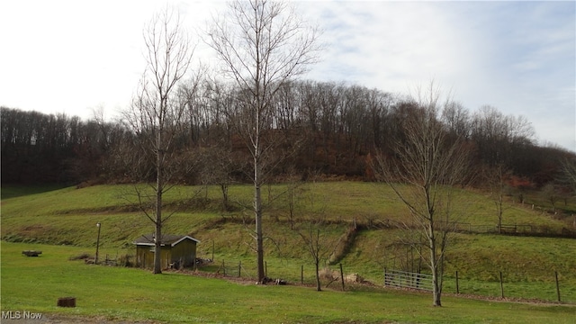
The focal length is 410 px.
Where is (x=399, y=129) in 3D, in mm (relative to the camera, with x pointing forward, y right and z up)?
(79875, 21873, 6464)

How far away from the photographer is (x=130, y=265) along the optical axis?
1196 inches

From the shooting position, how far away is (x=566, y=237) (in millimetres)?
37281

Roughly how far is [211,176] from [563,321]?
40576mm

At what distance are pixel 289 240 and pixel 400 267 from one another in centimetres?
1184

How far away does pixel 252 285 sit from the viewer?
2127 cm

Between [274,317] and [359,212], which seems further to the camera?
[359,212]

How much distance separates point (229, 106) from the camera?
4931cm

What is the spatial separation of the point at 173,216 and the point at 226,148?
54.1ft

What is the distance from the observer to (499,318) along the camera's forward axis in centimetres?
1330

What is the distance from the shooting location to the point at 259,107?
912 inches

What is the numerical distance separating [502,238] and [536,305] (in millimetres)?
19122

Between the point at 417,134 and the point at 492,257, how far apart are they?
1965cm

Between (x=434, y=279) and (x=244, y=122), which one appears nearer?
(x=434, y=279)

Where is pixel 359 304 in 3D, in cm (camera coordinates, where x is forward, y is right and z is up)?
(1650, 291, -580)

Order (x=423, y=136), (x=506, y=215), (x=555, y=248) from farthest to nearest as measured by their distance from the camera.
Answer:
(x=506, y=215)
(x=555, y=248)
(x=423, y=136)

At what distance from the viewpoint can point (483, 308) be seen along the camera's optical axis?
684 inches

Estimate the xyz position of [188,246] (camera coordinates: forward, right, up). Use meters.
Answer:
(32.06, -7.86, -6.65)

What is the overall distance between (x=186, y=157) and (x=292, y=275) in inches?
1087

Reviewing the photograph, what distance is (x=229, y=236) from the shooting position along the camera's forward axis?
40.6 meters

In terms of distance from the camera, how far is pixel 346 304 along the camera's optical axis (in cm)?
1634

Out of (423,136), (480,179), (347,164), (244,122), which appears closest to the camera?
(423,136)
